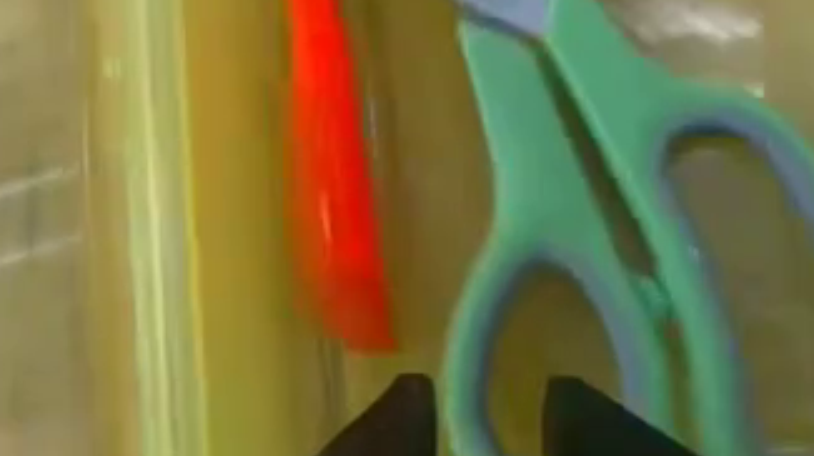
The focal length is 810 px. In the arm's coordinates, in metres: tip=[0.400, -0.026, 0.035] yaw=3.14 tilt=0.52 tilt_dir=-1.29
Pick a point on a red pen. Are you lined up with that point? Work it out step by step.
Red pen: at (331, 184)
Spot straight below the gripper: (523, 411)
Gap right in the picture ≈ -0.034 m
Gap up in the picture ≈ 0.043 m
Picture right, in the arm's axes = (cos(yaw), sin(yaw)) = (cos(3.14), sin(3.14)) = (-1.000, 0.002)
Picture up, in the arm's axes = (-sin(yaw), cos(yaw)) = (-0.002, -1.000)
Move = gap right × picture right + gap up × picture up = -0.034 × (-1.000, 0.002) + 0.043 × (-0.002, -1.000) = (0.034, -0.043) m
Goal = tip + move = (0.400, -0.026) + (0.034, -0.043) = (0.434, -0.069) m
Distance to move = √(0.034² + (-0.043)²) = 0.055 m
Lined up (within 0.02 m)? 0.055 ≥ 0.02, so no
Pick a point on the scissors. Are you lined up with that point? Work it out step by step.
Scissors: at (532, 8)
Spot straight below the gripper: (523, 411)
Gap right in the picture ≈ 0.005 m
Gap up in the picture ≈ 0.078 m
Picture right, in the arm's axes = (cos(yaw), sin(yaw)) = (cos(3.14), sin(3.14)) = (-1.000, 0.002)
Picture up, in the arm's axes = (-sin(yaw), cos(yaw)) = (-0.002, -1.000)
Move = gap right × picture right + gap up × picture up = 0.005 × (-1.000, 0.002) + 0.078 × (-0.002, -1.000) = (-0.005, -0.078) m
Goal = tip + move = (0.400, -0.026) + (-0.005, -0.078) = (0.395, -0.104) m
Distance to move = √((-0.005)² + (-0.078)²) = 0.078 m
Lined up (within 0.02 m)? 0.078 ≥ 0.02, so no
